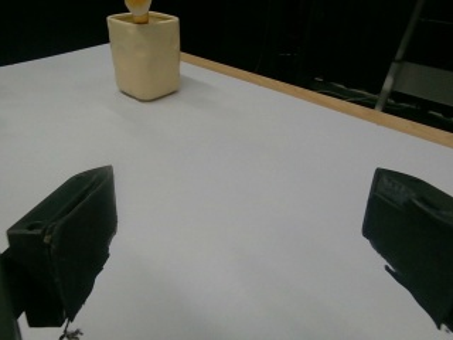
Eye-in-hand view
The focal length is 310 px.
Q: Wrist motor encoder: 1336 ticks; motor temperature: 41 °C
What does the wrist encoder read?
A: 1336 ticks
Q: width of the cup at (145, 54) (centimetres)?
A: 9.7 cm
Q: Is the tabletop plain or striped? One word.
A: Plain
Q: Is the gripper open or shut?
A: The gripper is open, with its two jaws wide apart.
Q: How far does the cup at (145, 54) lie from the point of view of this shot (centimetres)?
A: 42.0 cm
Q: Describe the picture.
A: Two dark gripper jaws are spread over a white tabletop with a wooden edge, and a cream-coloured cup-like holder with something sticking out of it stands near the far side.
